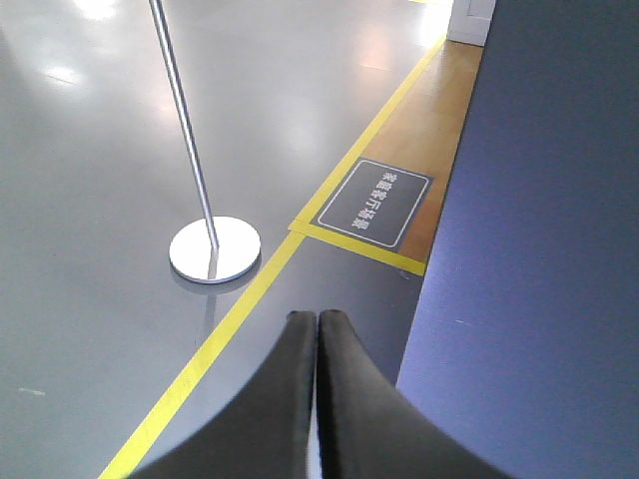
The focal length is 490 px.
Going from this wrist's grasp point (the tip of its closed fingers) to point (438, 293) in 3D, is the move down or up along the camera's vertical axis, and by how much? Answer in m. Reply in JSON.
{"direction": "down", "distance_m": 0.063}

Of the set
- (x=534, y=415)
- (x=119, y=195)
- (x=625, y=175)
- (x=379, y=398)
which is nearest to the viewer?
(x=379, y=398)

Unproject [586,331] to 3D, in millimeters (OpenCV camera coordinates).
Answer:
(325, 129, 601)

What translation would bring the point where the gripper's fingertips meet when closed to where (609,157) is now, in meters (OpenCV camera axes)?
(0.271, -0.093, 0.340)

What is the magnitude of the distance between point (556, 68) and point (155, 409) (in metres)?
1.126

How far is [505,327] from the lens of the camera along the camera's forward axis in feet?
2.131

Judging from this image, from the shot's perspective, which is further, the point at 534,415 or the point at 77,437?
the point at 77,437

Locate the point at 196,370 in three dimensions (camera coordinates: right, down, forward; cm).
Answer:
(-30.9, 37.3, 126.3)

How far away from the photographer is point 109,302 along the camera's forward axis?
4.681ft

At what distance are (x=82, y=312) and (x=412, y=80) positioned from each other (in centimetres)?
182.5

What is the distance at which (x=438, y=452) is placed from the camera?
6.4cm

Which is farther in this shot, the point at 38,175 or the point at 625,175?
the point at 38,175

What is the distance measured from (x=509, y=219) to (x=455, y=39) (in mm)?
2542

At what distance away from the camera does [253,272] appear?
150.4 cm

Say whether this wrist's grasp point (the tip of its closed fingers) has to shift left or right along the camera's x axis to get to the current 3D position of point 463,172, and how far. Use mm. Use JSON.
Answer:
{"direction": "right", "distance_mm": 157}

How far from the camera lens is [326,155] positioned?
1973mm

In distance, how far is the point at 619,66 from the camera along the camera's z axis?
0.410 meters

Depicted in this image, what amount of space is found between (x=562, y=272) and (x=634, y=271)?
6.9cm

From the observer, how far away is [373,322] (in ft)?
4.482

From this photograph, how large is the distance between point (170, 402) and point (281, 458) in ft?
4.136

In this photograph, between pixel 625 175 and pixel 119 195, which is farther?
pixel 119 195

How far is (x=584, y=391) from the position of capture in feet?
2.180

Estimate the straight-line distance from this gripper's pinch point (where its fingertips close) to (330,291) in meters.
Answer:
1.339

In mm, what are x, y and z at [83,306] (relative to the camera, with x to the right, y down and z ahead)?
(-667, 234, 1415)

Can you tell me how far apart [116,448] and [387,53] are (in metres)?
2.285

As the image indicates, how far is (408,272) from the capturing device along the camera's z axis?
4.928 feet

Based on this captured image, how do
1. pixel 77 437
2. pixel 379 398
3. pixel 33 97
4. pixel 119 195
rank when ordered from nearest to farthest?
pixel 379 398 < pixel 77 437 < pixel 119 195 < pixel 33 97
